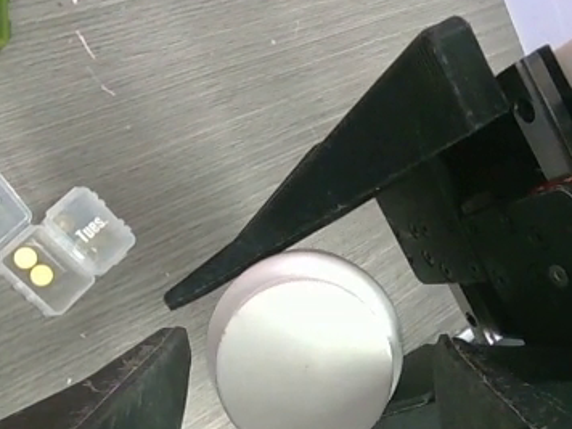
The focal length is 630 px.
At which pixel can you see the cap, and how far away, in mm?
(306, 352), 133 mm

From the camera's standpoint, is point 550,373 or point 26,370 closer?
point 550,373

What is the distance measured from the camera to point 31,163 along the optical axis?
1.078ft

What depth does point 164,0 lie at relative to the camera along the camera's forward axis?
38.6 cm

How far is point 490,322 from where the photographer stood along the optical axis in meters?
0.200

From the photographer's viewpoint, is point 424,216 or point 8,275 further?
point 8,275

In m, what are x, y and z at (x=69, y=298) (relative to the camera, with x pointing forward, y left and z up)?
(0.317, 0.108, -0.042)

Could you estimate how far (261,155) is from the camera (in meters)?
0.401

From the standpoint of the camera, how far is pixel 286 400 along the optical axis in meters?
0.132

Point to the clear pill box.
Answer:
(34, 230)

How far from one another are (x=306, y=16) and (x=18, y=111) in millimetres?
203

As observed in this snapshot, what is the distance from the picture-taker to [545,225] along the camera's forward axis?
136 mm

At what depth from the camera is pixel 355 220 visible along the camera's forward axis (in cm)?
42.9

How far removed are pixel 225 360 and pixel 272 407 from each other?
0.014 metres

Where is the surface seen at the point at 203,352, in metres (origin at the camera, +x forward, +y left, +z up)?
(0.354, 0.047, -0.078)

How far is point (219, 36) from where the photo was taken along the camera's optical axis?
1.317 feet

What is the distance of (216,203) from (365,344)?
25.4 centimetres

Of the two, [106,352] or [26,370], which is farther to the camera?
[106,352]

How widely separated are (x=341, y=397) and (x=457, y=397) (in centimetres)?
2.5
